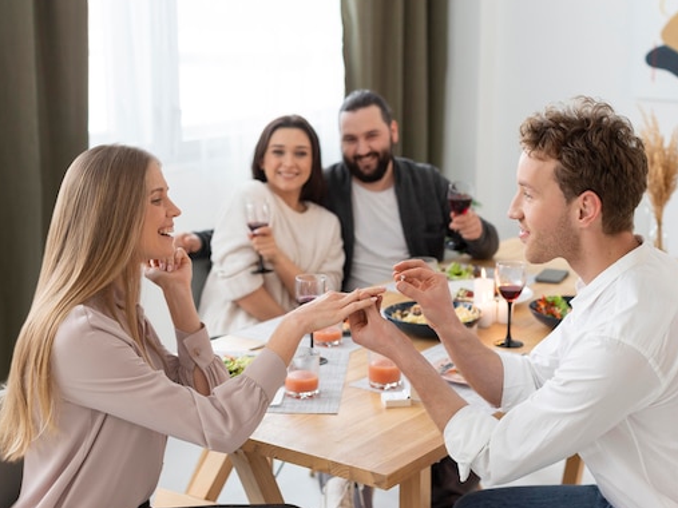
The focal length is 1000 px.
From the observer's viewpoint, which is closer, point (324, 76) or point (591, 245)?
point (591, 245)

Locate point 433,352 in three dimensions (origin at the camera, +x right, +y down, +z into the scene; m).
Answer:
(0.24, 0.25, 2.56)

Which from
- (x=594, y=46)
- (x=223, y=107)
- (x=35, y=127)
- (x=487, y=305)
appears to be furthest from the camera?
(x=594, y=46)

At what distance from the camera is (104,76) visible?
12.7 feet

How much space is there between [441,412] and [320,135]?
121 inches

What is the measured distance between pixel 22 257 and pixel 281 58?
1666 mm

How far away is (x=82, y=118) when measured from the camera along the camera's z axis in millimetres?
3561

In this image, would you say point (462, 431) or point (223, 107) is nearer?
point (462, 431)

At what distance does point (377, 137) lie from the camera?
3.71 m

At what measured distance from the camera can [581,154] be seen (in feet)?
6.10

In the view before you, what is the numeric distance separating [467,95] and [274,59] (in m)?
1.45

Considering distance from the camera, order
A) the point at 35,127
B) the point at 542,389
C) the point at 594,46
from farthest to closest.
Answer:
the point at 594,46
the point at 35,127
the point at 542,389

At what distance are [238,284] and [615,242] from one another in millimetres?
1614

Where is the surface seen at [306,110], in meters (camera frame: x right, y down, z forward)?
(-0.15, -0.68, 4.75)

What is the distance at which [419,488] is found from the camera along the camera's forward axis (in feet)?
6.82

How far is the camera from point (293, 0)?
4583 millimetres

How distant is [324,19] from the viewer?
477 centimetres

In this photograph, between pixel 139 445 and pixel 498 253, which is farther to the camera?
pixel 498 253

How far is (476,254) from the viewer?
3.60 meters

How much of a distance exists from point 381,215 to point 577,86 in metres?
2.12

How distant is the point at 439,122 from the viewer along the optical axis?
557 centimetres

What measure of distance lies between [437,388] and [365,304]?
9.8 inches

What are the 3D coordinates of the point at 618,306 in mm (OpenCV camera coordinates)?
(496, 94, 1769)
